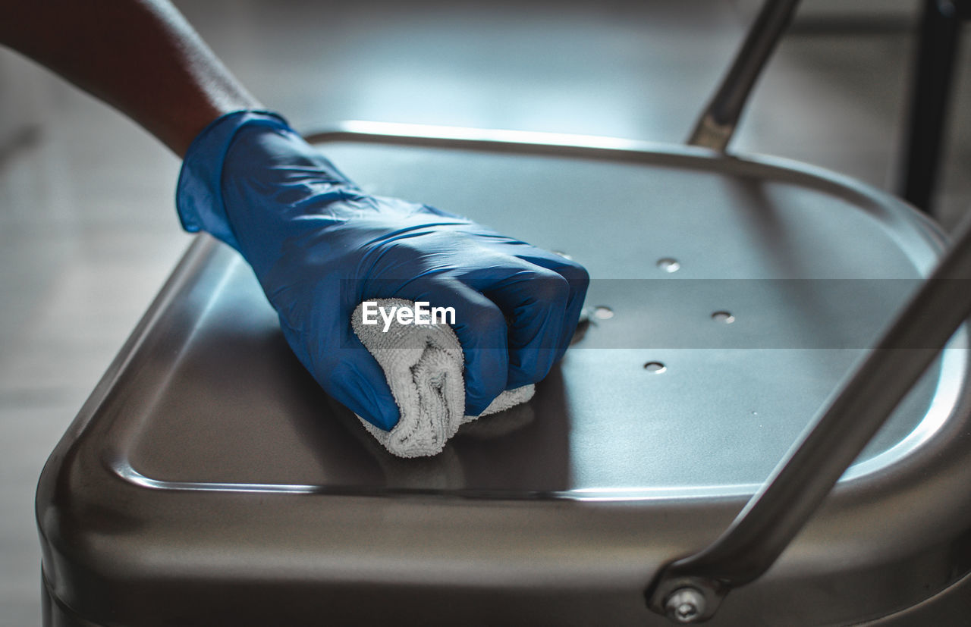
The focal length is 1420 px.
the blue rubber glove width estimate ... 84 mm
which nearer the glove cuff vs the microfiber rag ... The microfiber rag
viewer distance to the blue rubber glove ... 599 mm
